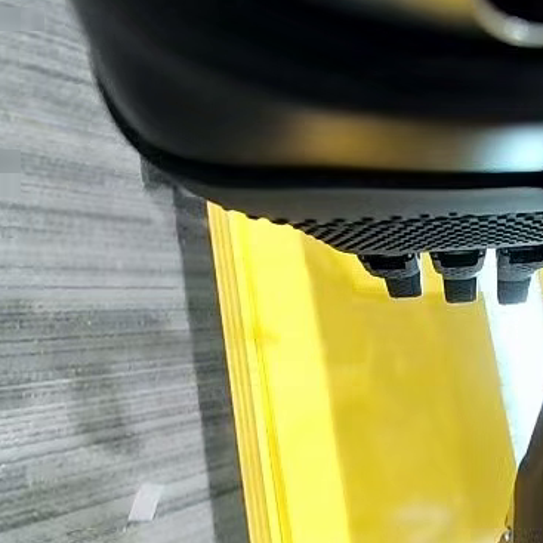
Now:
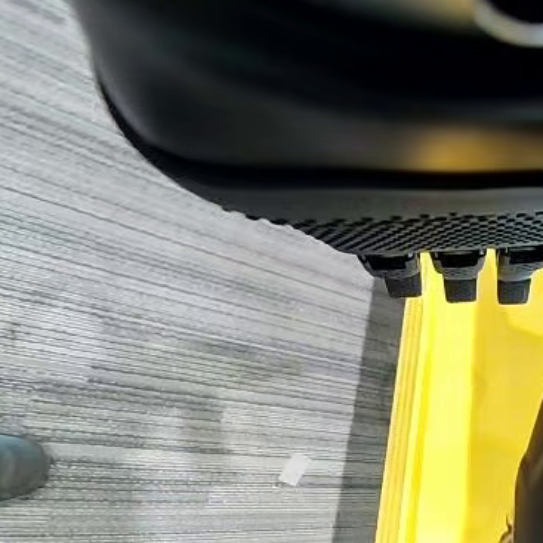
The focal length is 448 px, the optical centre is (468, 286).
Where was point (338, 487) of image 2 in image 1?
[205, 500]
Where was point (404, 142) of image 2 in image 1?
on the gripper
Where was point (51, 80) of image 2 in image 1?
out of view
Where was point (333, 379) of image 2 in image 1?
[163, 391]
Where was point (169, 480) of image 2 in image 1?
out of view
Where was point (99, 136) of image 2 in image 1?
out of view
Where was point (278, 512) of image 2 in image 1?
out of view
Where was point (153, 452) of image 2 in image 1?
out of view
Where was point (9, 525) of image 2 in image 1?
out of view
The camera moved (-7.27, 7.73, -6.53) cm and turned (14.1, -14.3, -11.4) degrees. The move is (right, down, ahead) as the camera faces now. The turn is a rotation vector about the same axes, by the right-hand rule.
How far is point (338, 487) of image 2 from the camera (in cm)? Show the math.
In image 1: (205, 500)
Lens distortion: small
With the camera's turn undone = (205, 500) rotated by (-14.1, 14.3, 11.4) degrees = (267, 567)
Shift in y = 567 - 487 = 80 px
Pixels from centre = 567 - 286 = 281 px
Depth = (focal length * move down - pixels from centre * move ahead) / shift = (448 * 7.73 - 281 * (-6.53)) / 80 = (3463.04 - (-1834.93)) / 80 = 5297.97 / 80 = 66.2 cm
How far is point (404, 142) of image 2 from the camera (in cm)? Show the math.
In image 1: it moves with the camera, so can't triangulate
Depth ~ 5.7 cm
